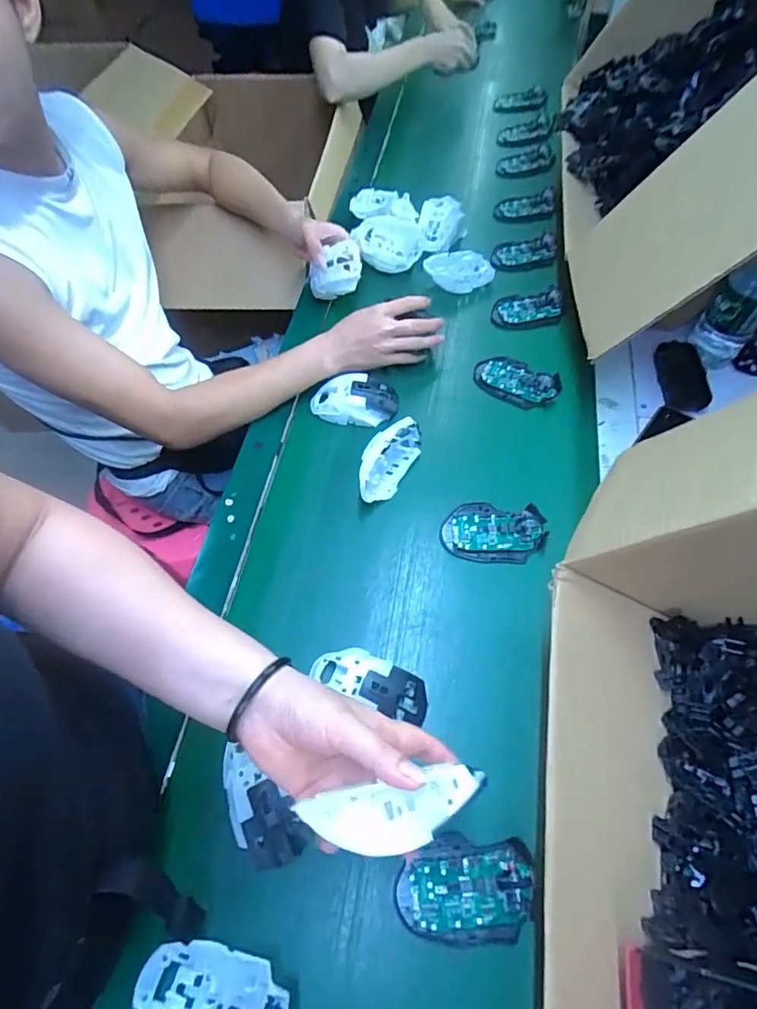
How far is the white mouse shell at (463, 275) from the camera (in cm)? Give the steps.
Edge pixels: (429, 276), (493, 268)
Physical size ≈ 10.2 cm
Apparent size = √((493 - 429)² + (276 - 268)²) = 64 px
Focal length ≈ 510 px
Depth = focal length × physical size / apparent size = 510 × 10.2 / 64 = 81.3 cm
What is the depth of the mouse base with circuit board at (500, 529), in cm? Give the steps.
Edge pixels: (439, 532), (548, 534)
Physical size ≈ 12.4 cm
Apparent size = √((548 - 439)² + (534 - 532)²) = 109 px
Depth = focal length × physical size / apparent size = 510 × 12.4 / 109 = 58.0 cm
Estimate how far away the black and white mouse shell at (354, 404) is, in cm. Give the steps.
Edge pixels: (311, 397), (398, 405)
Physical size ≈ 11.7 cm
Apparent size = √((398 - 311)² + (405 - 397)²) = 87 px
Depth = focal length × physical size / apparent size = 510 × 11.7 / 87 = 68.6 cm
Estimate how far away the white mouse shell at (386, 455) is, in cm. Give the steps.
Edge pixels: (413, 419), (362, 500)
Physical size ≈ 11.5 cm
Apparent size = √((413 - 362)² + (500 - 419)²) = 96 px
Depth = focal length × physical size / apparent size = 510 × 11.5 / 96 = 61.1 cm
